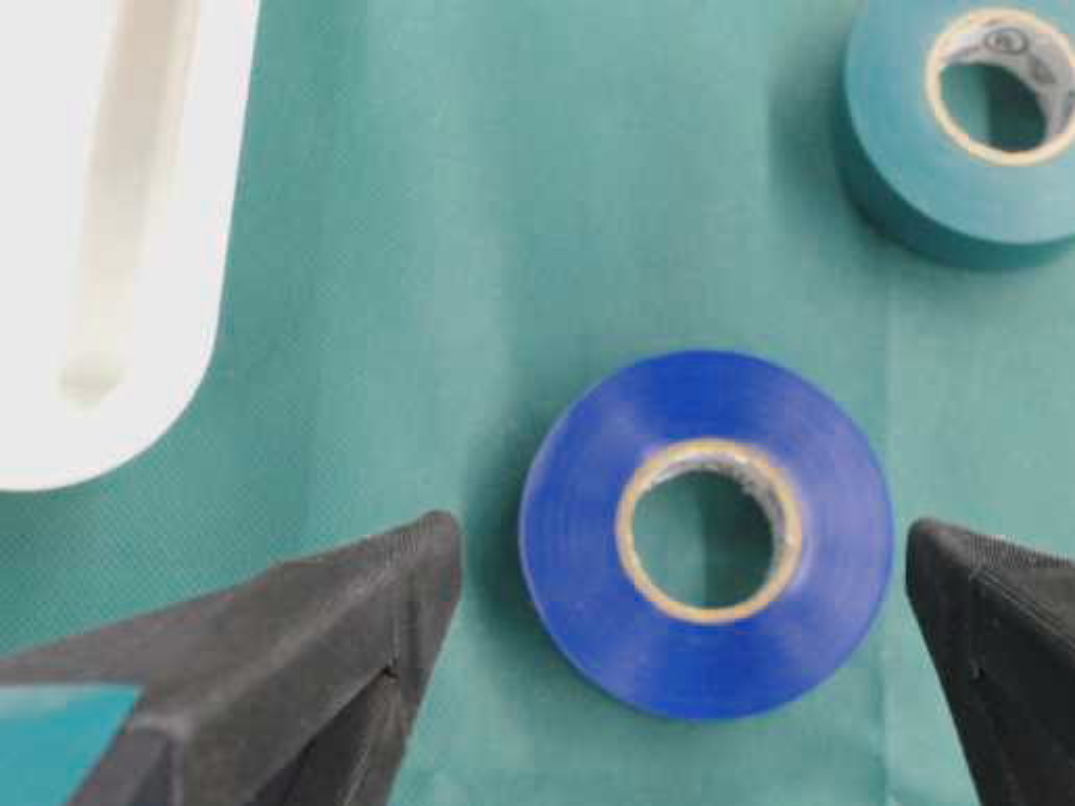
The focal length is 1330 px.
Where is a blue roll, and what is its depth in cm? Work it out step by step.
Pixel: (735, 416)
Endpoints: (520, 535), (892, 535)
Apparent size = 892 − 520 = 372 px
Real size ≈ 7.3 cm
Distance from the camera = focal length × real size ÷ apparent size = 1330 × 7.3 ÷ 372 = 26.1 cm
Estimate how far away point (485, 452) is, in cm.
27.8
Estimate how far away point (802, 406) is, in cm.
26.6
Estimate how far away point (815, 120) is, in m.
0.300
